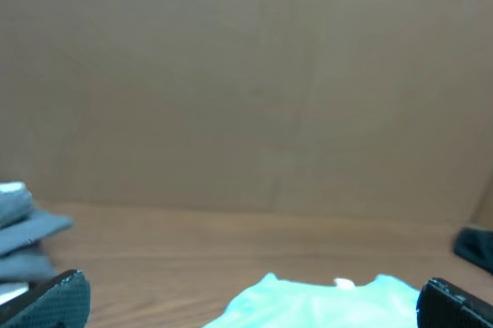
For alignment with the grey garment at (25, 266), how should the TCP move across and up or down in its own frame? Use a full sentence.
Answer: The sideways and vertical offset from the gripper's axis to the grey garment at (25, 266) is 23.5 centimeters left and 17.3 centimeters down.
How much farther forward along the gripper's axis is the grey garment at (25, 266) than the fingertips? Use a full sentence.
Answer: The approach depth from the fingertips to the grey garment at (25, 266) is about 19.9 centimeters.
